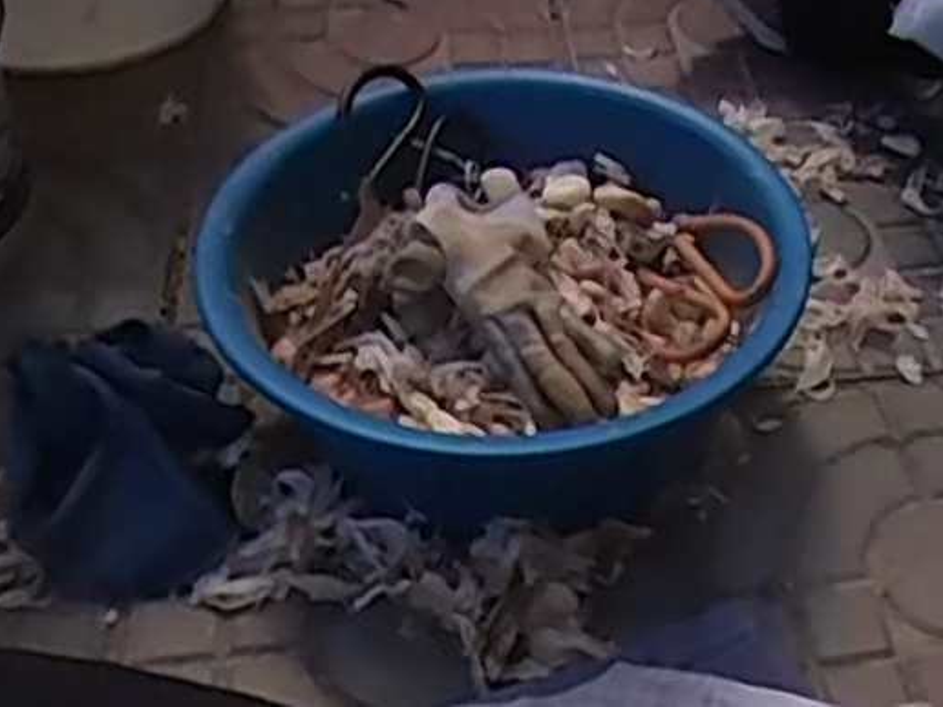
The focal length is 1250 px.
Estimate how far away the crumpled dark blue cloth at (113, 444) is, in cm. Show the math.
Endpoints: (127, 320), (127, 601)
Real span ≈ 15.6 cm
Span in pixels = 601 - 320 = 281 px
Distance = focal length * real span / span in pixels = 1250 * 15.6 / 281 = 69.4 cm
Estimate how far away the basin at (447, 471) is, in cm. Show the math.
Endpoints: (195, 293), (810, 293)
Real span ≈ 36.3 cm
Span in pixels = 810 - 195 = 615 px
Distance = focal length * real span / span in pixels = 1250 * 36.3 / 615 = 73.8 cm
